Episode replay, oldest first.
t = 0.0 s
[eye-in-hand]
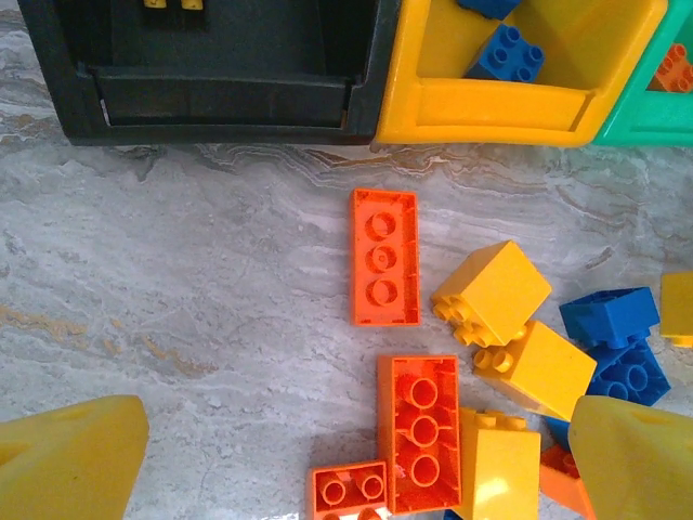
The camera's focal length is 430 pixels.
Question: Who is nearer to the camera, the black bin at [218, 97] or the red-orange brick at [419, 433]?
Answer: The black bin

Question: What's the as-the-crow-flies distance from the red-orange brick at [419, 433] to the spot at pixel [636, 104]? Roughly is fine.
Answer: 19 cm

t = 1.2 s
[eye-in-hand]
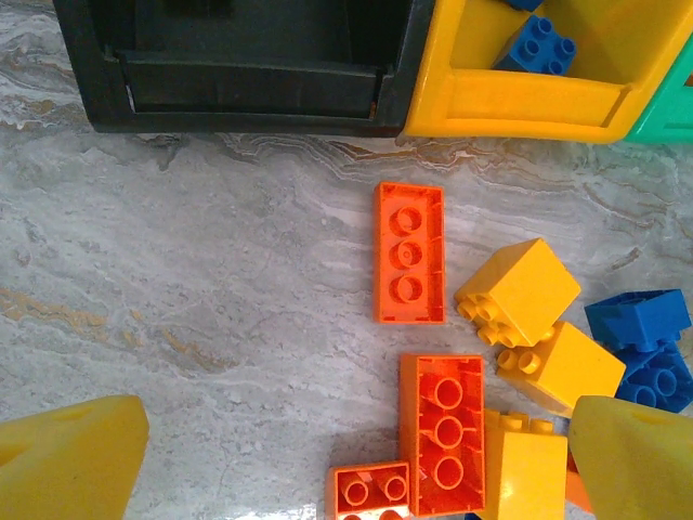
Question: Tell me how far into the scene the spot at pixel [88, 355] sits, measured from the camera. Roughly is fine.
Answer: 16 cm

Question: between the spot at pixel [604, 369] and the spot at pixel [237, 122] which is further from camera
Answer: The spot at pixel [604, 369]

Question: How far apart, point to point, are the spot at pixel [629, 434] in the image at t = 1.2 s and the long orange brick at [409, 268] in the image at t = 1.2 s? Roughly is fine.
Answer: 13 cm

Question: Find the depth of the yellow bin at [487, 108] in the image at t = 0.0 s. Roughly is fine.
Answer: 19 cm

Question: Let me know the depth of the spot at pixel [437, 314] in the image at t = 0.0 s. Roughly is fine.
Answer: 21 cm

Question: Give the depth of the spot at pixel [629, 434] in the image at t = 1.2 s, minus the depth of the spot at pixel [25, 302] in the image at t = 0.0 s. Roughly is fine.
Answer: -9 cm

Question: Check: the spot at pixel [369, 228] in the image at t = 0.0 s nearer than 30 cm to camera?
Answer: Yes

